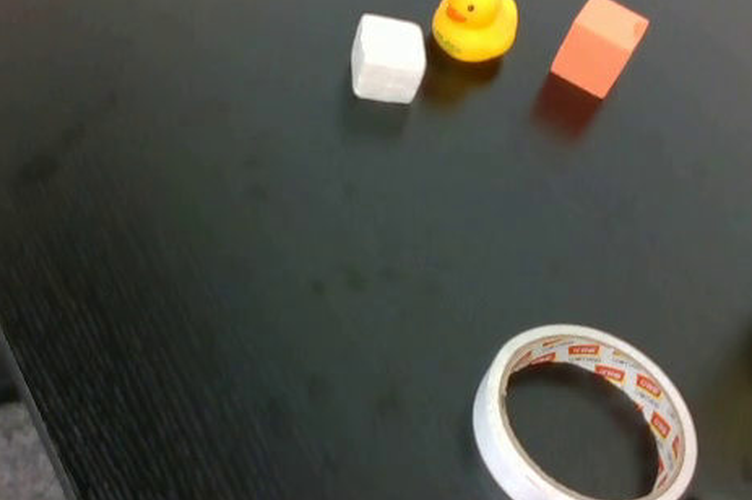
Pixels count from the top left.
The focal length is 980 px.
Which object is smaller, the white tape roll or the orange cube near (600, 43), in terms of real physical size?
The orange cube
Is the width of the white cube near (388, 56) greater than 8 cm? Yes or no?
No
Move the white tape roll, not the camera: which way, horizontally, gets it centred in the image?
Left
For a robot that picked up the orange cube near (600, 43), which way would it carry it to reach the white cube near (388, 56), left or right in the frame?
Left
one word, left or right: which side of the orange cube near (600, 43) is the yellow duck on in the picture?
Left
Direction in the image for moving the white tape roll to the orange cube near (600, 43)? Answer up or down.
Up
